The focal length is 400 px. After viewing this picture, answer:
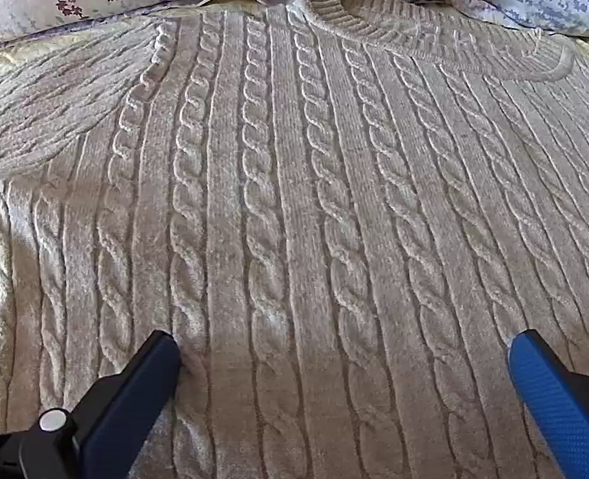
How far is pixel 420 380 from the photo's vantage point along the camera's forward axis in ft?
0.359

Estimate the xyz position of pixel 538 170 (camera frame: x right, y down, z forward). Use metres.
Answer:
(0.119, -0.034, 0.167)

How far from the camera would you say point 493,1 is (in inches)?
11.29

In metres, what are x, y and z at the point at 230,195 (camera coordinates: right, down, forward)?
(-0.024, -0.016, 0.149)

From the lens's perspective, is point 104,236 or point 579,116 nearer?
point 104,236

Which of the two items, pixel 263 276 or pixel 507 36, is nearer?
pixel 263 276

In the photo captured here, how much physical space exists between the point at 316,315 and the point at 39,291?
0.099 meters

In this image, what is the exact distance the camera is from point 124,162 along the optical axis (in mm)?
157

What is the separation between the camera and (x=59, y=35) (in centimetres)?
24.7

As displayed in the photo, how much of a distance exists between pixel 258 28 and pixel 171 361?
0.681 ft

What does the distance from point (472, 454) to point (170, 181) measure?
0.472ft

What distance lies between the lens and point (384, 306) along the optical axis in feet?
0.406

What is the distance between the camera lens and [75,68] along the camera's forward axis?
205 mm

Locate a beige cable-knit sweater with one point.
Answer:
(349, 225)

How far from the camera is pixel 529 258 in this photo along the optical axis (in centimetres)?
13.6

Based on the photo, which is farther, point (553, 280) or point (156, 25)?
point (156, 25)

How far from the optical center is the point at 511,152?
169mm
